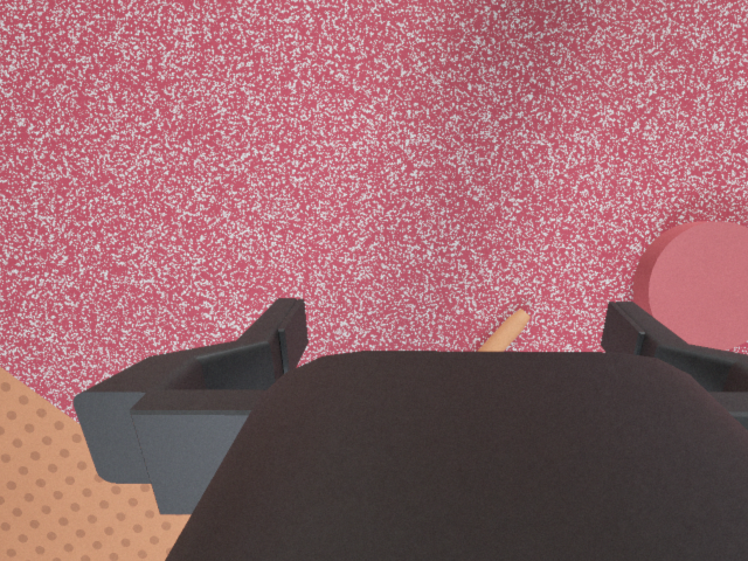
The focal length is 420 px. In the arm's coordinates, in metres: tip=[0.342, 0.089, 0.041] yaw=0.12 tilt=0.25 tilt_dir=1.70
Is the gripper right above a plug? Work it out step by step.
Plug: pixel (506, 332)
Spot straight below the gripper: (441, 282)
Gap right in the picture ≈ 0.030 m
Gap up in the picture ≈ -0.022 m
Picture right, in the arm's axes = (cos(yaw), sin(yaw)) = (cos(0.12), sin(0.12)) = (0.993, 0.120)
Picture up, in the arm's axes = (-sin(yaw), cos(yaw)) = (-0.120, 0.993)
Move = gap right × picture right + gap up × picture up = 0.030 × (0.993, 0.120) + (-0.022) × (-0.120, 0.993) = (0.032, -0.018) m
Target = tip + move = (0.342, 0.089) + (0.032, -0.018) = (0.374, 0.071) m
Length of the move = √(0.032² + (-0.018)²) = 0.037 m
Lined up (within 0.02 m)? 0.037 ≥ 0.02, so no
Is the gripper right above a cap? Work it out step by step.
Cap: pixel (708, 283)
Spot straight below the gripper: (441, 282)
Gap right in the picture ≈ 0.117 m
Gap up in the picture ≈ 0.003 m
Picture right, in the arm's axes = (cos(yaw), sin(yaw)) = (cos(0.12), sin(0.12)) = (0.993, 0.120)
Picture up, in the arm's axes = (-sin(yaw), cos(yaw)) = (-0.120, 0.993)
Move = gap right × picture right + gap up × picture up = 0.117 × (0.993, 0.120) + 0.003 × (-0.120, 0.993) = (0.116, 0.017) m
Target = tip + move = (0.342, 0.089) + (0.116, 0.017) = (0.458, 0.106) m
Length of the move = √(0.116² + 0.017²) = 0.117 m
Lined up (within 0.02 m)? 0.117 ≥ 0.02, so no
